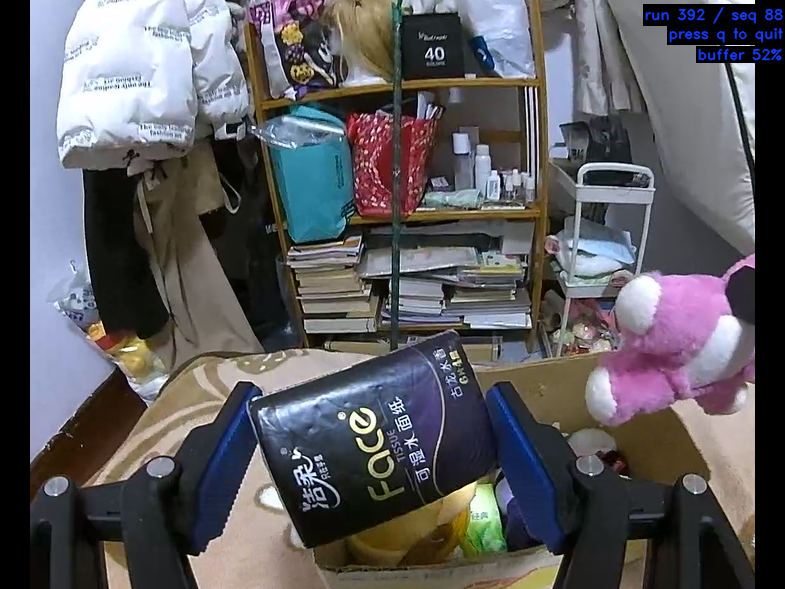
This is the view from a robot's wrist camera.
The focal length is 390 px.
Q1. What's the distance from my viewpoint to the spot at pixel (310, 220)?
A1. 93.2 cm.

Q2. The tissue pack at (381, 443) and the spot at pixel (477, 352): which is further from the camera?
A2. The spot at pixel (477, 352).

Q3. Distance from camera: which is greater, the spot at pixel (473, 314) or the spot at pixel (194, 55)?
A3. The spot at pixel (473, 314).

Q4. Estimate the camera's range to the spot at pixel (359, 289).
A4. 104.1 cm.

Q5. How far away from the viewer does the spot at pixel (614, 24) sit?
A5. 75.1 cm.

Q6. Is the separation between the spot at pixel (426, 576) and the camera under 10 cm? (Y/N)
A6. N.

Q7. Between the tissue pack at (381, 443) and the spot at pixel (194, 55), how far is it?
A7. 86.9 cm.

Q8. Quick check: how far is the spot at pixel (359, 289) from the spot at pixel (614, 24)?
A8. 105.5 cm.

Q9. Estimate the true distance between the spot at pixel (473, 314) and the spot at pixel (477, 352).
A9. 11.6 cm.

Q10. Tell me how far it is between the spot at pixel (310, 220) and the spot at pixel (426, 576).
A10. 86.7 cm.

